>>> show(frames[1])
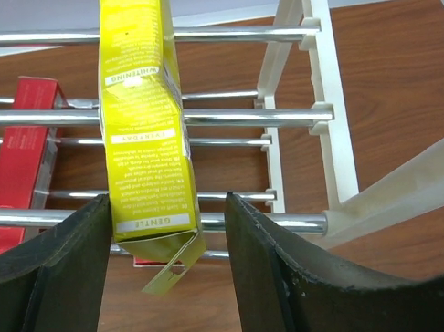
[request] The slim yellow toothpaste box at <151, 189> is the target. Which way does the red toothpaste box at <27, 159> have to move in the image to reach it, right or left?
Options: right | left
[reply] right
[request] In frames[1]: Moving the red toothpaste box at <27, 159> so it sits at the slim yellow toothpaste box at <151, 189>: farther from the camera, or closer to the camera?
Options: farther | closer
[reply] closer
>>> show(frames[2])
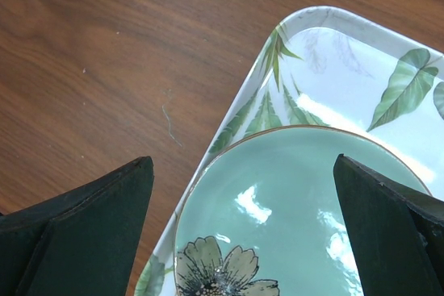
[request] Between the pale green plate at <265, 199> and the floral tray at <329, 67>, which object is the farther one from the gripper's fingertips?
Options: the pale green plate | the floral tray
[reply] the floral tray
